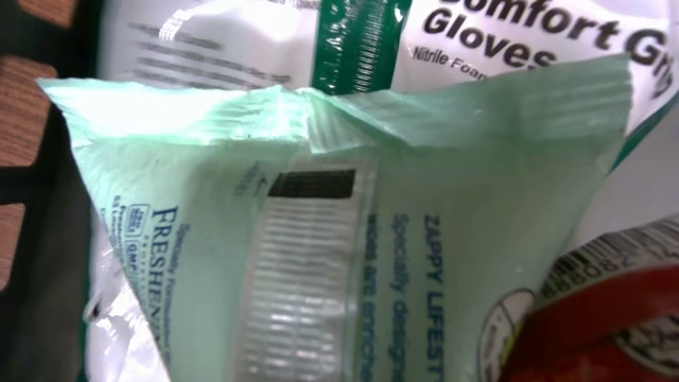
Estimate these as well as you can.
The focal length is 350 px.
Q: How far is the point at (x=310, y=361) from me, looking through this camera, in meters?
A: 0.05 meters
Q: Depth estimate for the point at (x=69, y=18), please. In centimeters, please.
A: 8 centimeters
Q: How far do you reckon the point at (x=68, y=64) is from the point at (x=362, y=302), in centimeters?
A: 9 centimeters
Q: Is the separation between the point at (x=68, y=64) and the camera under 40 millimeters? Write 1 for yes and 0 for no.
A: 0
